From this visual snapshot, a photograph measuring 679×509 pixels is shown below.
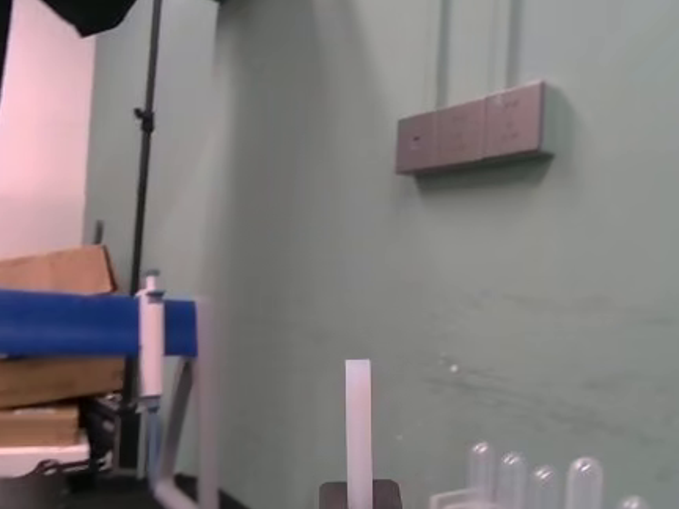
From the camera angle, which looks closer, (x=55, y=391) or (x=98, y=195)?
(x=55, y=391)

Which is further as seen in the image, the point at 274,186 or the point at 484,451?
the point at 274,186

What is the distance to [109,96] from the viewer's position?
2.431 meters

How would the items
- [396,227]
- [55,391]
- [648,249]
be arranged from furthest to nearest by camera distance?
1. [55,391]
2. [396,227]
3. [648,249]

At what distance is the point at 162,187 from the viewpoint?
1.914 meters

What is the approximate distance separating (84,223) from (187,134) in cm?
106.7

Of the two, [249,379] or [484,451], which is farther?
[249,379]

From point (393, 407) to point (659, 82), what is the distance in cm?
59.8

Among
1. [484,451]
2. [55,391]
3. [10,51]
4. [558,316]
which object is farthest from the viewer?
[10,51]

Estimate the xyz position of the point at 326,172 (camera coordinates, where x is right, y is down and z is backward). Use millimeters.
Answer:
(-27, -159, -1205)

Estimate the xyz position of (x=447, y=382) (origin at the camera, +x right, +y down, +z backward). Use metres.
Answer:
(0.159, 0.190, -0.914)

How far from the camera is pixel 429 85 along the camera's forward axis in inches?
39.11

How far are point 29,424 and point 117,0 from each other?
1160 mm

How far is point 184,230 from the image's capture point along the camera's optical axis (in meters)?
1.754

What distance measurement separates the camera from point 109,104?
7.959ft

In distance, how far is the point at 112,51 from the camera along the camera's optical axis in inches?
96.38

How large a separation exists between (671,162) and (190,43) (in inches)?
57.51

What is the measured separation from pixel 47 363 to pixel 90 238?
0.834 metres

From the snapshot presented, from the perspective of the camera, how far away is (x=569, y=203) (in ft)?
2.554

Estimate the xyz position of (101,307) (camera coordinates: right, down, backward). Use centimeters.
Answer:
(-26.9, 6.0, -68.8)

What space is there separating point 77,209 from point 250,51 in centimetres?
143.7

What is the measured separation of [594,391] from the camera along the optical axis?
2.393 ft

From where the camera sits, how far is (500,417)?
32.81 inches
